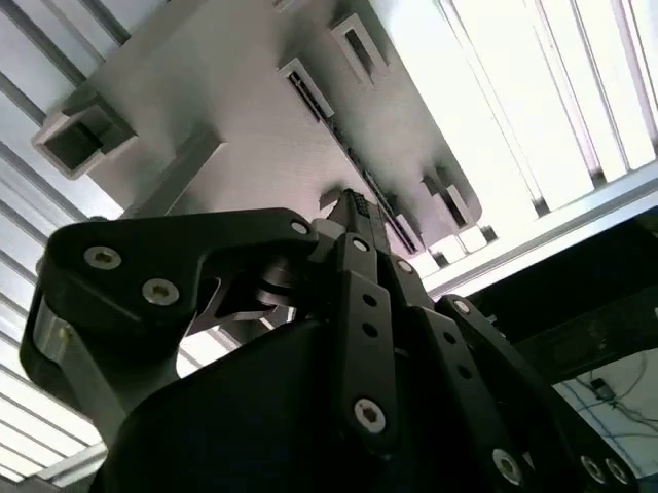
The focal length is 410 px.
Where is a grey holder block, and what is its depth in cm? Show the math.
Position in the image: (85, 133)
Endpoints: (53, 162), (112, 108)
Size in the image = sqrt((112 - 53)^2 + (162 - 108)^2) = 80 px
Real size ≈ 4.8 cm
Distance from the camera = focal length * real size / size in the image = 410 * 4.8 / 80 = 24.6 cm
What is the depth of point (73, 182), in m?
0.28
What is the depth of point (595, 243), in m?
1.06
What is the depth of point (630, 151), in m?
0.26
